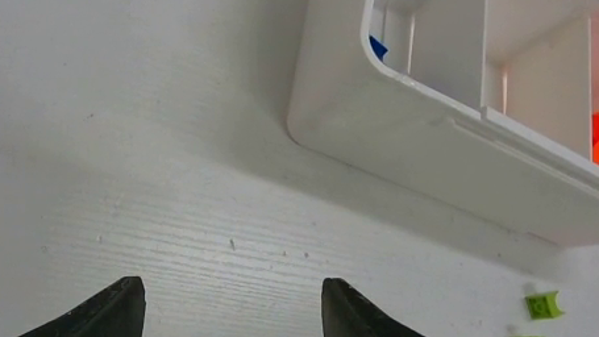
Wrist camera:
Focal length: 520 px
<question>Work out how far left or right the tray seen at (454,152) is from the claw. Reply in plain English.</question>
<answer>Measured sideways from the fingers, the position of the tray seen at (454,152) is 10.4 centimeters to the right.</answer>
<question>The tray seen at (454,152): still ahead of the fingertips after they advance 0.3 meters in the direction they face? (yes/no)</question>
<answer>No.</answer>
